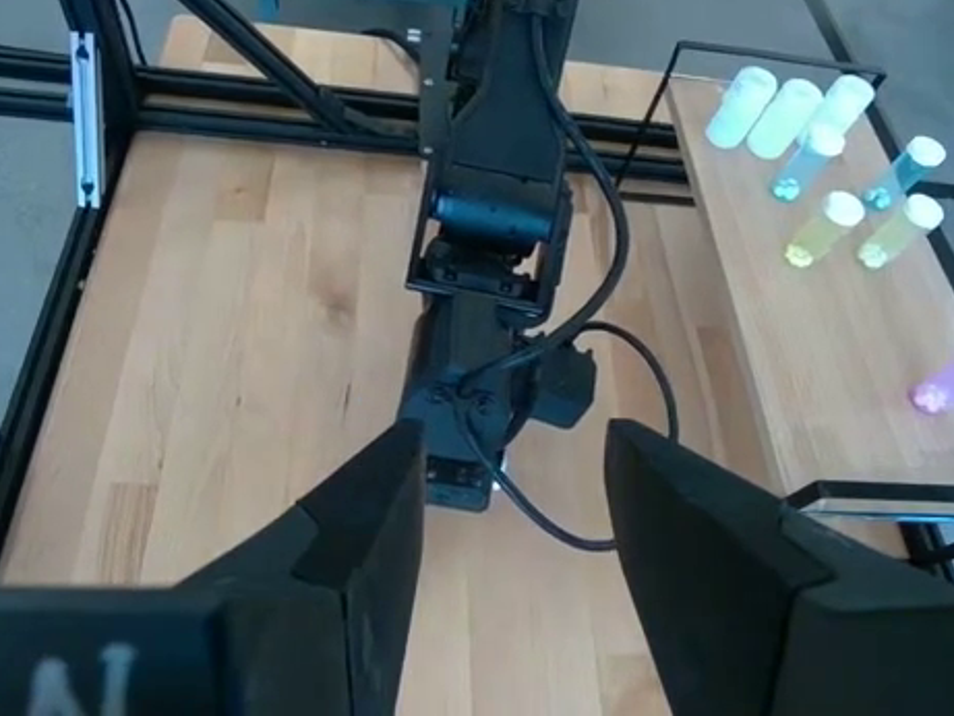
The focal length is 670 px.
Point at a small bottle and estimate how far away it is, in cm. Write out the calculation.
Position in the image: (843, 212)
Endpoints: (789, 262), (854, 197)
Apparent size = √((854 - 789)² + (262 - 197)²) = 92 px
Real size ≈ 6.4 cm
Distance from the camera = focal length × real size / apparent size = 670 × 6.4 / 92 = 46.6 cm
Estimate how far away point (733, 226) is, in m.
0.523
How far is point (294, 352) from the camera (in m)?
0.575
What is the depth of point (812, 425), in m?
0.438
